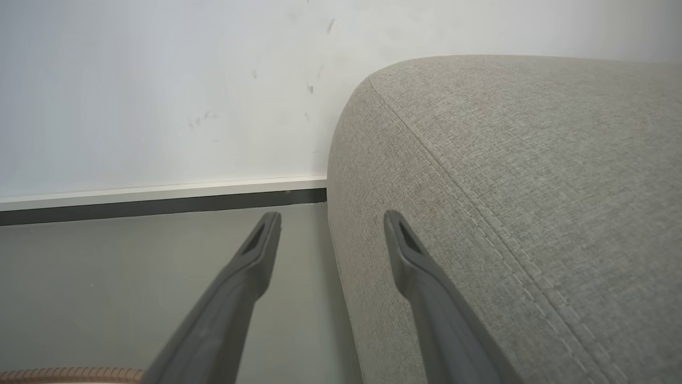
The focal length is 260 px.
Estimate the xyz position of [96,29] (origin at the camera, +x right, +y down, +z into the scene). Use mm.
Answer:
(-326, -239, 318)

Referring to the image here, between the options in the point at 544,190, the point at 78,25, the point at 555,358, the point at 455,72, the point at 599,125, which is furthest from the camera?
the point at 78,25

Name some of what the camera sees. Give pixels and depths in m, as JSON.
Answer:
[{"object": "dark skirting", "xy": [159, 202], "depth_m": 0.505}, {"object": "seat", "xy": [506, 186], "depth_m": 0.122}]

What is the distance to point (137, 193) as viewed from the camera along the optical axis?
0.473 metres

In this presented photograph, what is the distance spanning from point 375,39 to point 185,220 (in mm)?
473

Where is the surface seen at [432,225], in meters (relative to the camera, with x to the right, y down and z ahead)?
(0.048, 0.008, 0.140)

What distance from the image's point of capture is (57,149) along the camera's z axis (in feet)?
1.329

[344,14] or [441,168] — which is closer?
[441,168]

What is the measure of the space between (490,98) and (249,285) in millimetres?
185

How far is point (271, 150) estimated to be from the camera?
0.473m

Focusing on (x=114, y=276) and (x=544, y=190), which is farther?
(x=114, y=276)

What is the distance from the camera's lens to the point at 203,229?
50.1cm

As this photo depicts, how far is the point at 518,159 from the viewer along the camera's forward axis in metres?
0.129

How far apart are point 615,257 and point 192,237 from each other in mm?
552

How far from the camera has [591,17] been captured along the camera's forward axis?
15.70 inches

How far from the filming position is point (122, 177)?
1.507ft

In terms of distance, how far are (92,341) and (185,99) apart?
37.5 cm

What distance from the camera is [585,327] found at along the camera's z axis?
0.081 m
